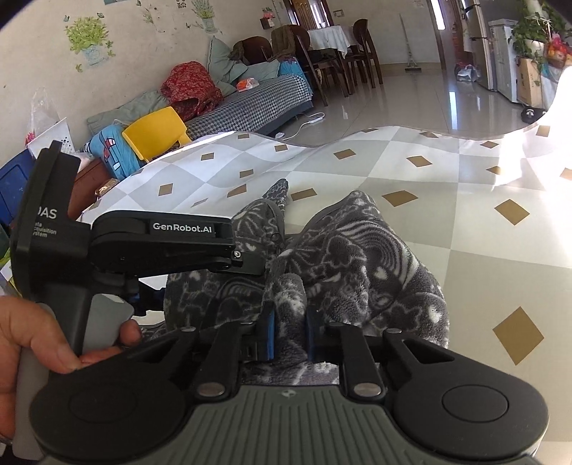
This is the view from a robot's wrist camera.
Depth to the surface at x=350, y=352, please.
The depth is 0.075 meters.
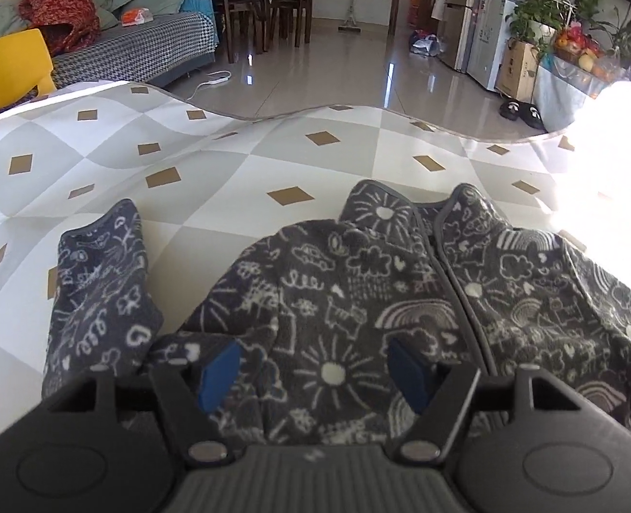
Depth to the surface at x=42, y=69, please.
The depth is 0.643 meters.
